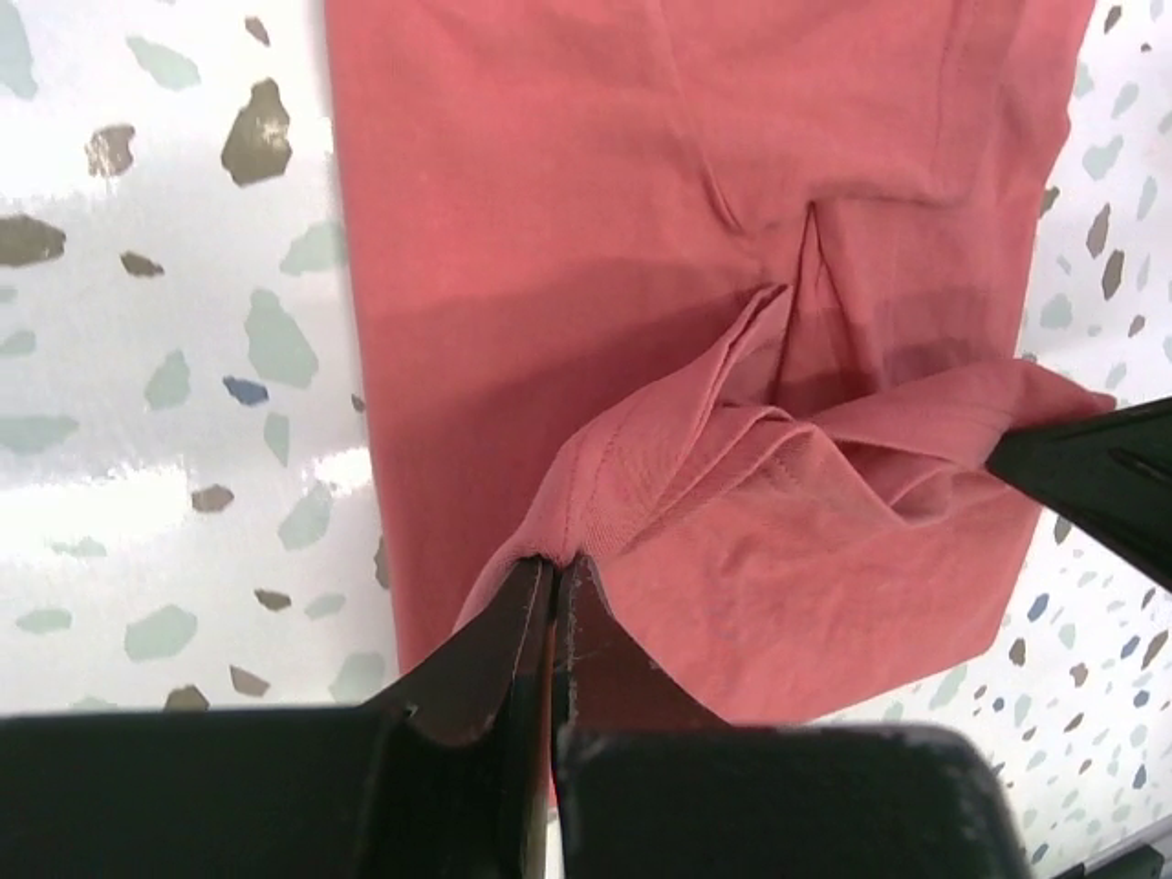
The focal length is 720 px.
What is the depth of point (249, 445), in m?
0.193
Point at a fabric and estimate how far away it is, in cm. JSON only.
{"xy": [689, 255], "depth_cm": 21.4}
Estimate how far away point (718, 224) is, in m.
0.215
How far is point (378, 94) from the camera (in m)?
0.171
